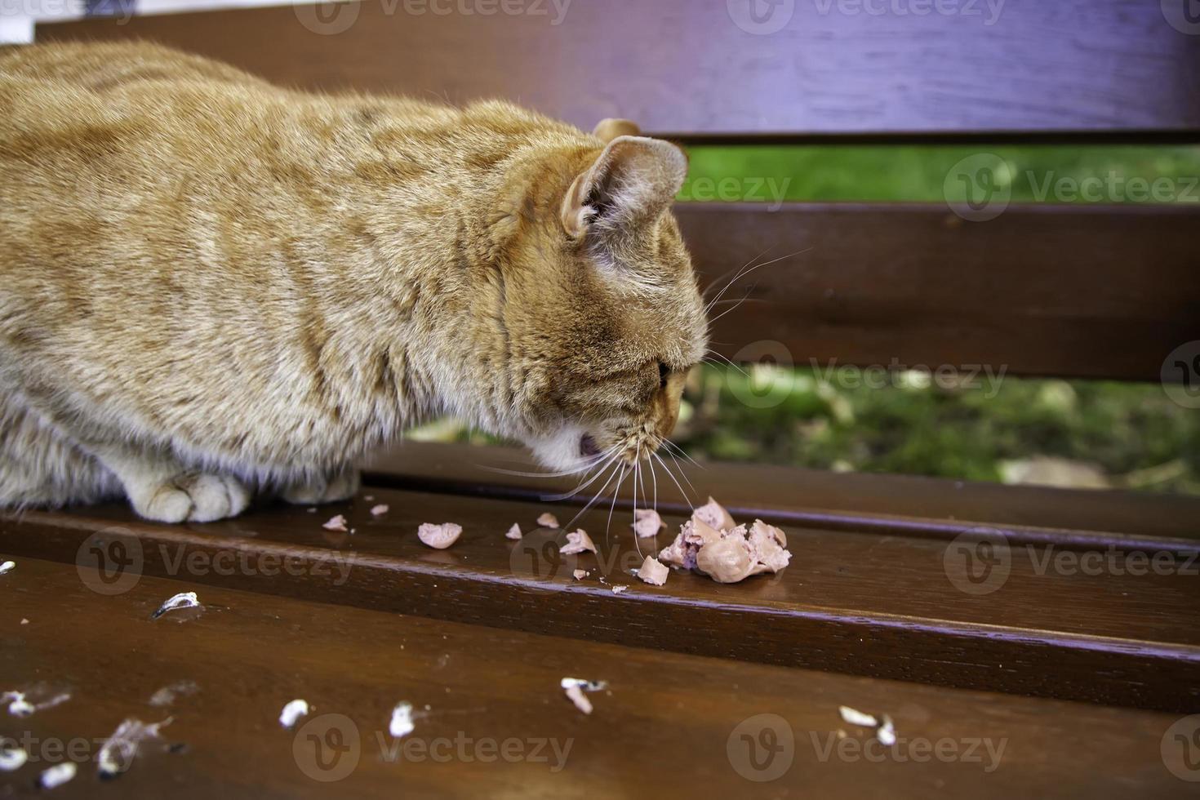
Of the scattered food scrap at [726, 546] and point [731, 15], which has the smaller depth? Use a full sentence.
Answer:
From the camera's viewpoint, the closer of the scattered food scrap at [726, 546] and point [731, 15] is the scattered food scrap at [726, 546].
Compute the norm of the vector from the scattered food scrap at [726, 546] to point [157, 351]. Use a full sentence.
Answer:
Measured point to point, the scattered food scrap at [726, 546] and point [157, 351] are 0.22 metres apart.
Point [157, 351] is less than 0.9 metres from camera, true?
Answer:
Yes.
